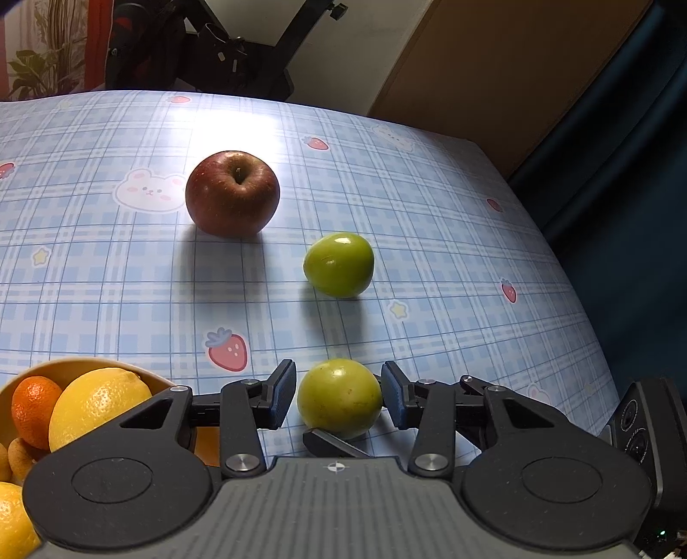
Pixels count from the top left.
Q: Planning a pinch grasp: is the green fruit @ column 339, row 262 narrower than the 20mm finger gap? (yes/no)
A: no
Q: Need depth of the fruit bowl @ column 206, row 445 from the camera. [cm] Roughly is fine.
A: approx. 14cm
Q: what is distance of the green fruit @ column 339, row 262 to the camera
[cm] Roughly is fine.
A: approx. 21cm
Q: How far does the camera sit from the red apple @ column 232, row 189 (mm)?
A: approx. 185mm
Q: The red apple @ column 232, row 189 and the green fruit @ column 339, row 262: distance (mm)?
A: approx. 84mm
